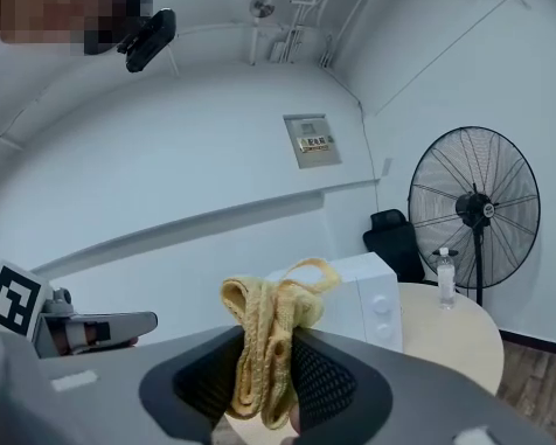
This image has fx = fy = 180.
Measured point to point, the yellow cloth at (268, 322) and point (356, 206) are 172 centimetres apart.
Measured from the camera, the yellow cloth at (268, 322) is 9 centimetres away.
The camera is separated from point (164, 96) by 136 centimetres.
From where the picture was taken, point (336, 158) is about 163 centimetres away.
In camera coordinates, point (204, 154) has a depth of 137 centimetres.
